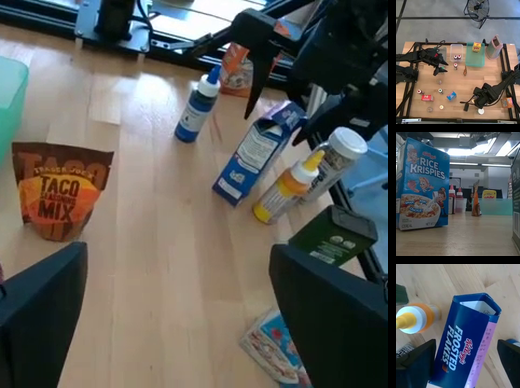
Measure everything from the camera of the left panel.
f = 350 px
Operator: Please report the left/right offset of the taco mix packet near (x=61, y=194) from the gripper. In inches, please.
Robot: Left by 3.4 inches
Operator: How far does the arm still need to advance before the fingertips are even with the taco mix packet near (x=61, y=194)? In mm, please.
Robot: 198 millimetres
